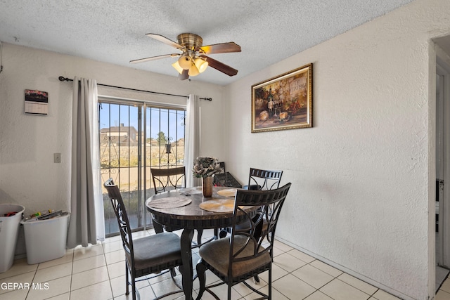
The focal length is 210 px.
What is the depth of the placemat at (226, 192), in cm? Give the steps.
Edge pixels: (216, 192), (236, 192)
True size ≈ 22.0 cm
Size in pixels = 236 - 216 = 20 px
Distance from the camera = focal length * true size / size in pixels = 210 * 22.0 / 20 = 231.0 cm
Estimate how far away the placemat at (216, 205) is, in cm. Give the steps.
Edge pixels: (199, 206), (234, 205)
True size ≈ 30.5 cm
Size in pixels = sqrt((234 - 199)^2 + (206 - 205)^2) = 35 px
Distance from the camera = focal length * true size / size in pixels = 210 * 30.5 / 35 = 183.0 cm
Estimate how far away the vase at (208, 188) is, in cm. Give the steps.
Edge pixels: (207, 176), (207, 197)
True size ≈ 21.8 cm
Size in pixels = 197 - 176 = 21 px
Distance from the camera = focal length * true size / size in pixels = 210 * 21.8 / 21 = 218.0 cm
